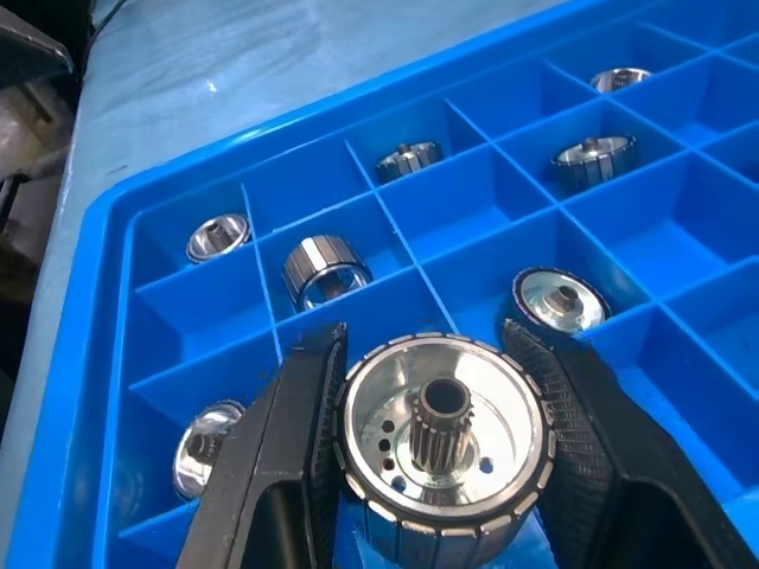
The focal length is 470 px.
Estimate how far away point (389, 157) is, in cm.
22.3
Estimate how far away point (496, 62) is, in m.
0.218
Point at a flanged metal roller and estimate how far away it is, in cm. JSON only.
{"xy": [446, 443], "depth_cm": 7.0}
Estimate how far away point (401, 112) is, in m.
0.216
